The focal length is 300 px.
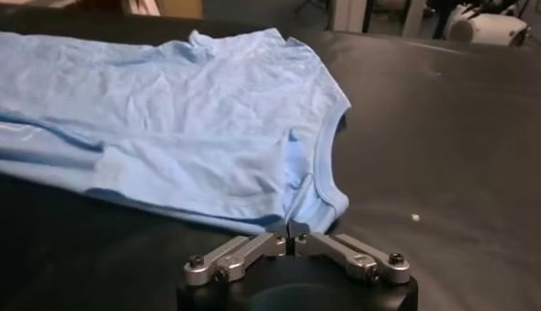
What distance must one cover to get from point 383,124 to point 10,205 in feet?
1.20

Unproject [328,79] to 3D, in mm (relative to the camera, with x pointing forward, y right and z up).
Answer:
(387, 74, 98)

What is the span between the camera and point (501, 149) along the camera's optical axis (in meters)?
0.31

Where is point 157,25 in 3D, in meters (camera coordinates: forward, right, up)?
(0.526, -0.197, 0.228)

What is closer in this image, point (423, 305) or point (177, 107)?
point (423, 305)

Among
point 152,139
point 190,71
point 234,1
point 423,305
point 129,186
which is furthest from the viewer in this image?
point 234,1

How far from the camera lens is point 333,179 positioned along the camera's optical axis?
27.7 centimetres

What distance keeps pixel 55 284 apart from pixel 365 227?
23.0cm

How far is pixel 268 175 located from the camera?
27.3 cm

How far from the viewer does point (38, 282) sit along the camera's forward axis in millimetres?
210

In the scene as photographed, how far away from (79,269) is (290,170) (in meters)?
0.18

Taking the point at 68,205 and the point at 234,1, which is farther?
the point at 234,1

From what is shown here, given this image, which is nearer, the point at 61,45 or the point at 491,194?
the point at 491,194

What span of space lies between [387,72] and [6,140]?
1.448 feet

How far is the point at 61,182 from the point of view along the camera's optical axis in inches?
10.47

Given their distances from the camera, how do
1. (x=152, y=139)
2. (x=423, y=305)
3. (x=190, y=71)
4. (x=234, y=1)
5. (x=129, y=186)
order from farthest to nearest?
1. (x=234, y=1)
2. (x=190, y=71)
3. (x=152, y=139)
4. (x=129, y=186)
5. (x=423, y=305)

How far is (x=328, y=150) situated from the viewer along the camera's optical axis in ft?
0.96

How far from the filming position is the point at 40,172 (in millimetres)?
269

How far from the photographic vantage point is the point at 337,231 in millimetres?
253

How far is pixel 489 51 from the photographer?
0.46m

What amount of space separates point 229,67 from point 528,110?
0.37m

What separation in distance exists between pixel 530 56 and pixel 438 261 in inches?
16.64

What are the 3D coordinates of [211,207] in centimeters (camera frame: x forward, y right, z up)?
(26.2, -5.1, -4.5)
